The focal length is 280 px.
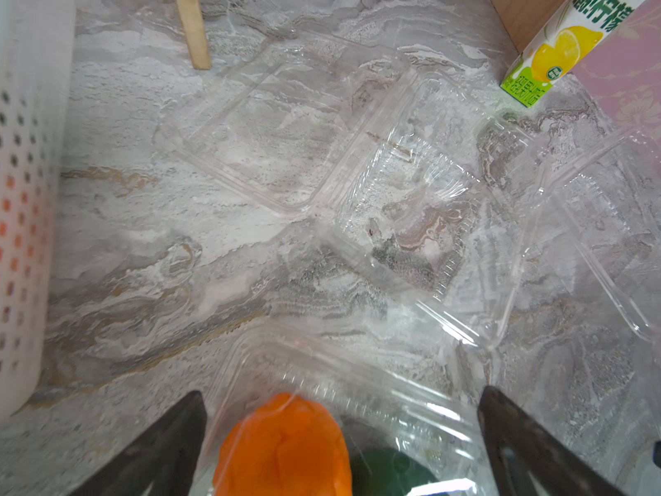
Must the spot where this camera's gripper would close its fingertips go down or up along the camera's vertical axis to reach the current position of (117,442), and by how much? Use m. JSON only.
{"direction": "down", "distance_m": 0.052}

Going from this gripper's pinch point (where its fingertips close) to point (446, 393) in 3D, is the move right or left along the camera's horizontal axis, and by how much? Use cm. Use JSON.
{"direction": "right", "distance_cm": 8.1}

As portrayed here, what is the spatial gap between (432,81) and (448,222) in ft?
0.513

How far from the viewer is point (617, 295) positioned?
0.262m

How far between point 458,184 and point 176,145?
0.246m

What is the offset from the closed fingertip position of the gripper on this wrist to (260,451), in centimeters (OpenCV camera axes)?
(-3.5, 3.3, 2.7)

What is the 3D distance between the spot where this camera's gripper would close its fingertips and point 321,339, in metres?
0.103

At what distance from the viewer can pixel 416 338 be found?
211 mm

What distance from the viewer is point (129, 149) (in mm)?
210

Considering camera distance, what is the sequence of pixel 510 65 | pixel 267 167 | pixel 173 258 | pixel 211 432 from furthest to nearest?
pixel 510 65 → pixel 267 167 → pixel 173 258 → pixel 211 432

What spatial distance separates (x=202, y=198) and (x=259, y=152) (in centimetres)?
5.7

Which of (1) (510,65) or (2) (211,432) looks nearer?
(2) (211,432)

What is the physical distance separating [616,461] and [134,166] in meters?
0.426

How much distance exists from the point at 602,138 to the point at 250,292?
0.446 m

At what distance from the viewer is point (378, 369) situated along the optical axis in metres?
0.199

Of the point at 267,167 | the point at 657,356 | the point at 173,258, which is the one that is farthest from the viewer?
the point at 657,356

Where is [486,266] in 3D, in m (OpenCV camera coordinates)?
(0.140, 0.015, 0.241)

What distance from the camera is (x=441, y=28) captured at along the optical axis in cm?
32.6

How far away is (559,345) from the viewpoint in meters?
0.233

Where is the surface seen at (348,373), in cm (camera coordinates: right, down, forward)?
(1.3, 8.1, 19.4)

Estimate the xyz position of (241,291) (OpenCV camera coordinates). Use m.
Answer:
(-0.061, 0.028, 0.196)

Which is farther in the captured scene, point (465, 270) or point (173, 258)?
point (465, 270)

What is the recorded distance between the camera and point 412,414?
0.637 feet

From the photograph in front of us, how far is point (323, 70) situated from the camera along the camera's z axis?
26.9 centimetres

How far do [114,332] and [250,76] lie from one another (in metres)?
0.214

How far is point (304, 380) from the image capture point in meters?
0.187

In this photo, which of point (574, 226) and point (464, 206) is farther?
point (574, 226)
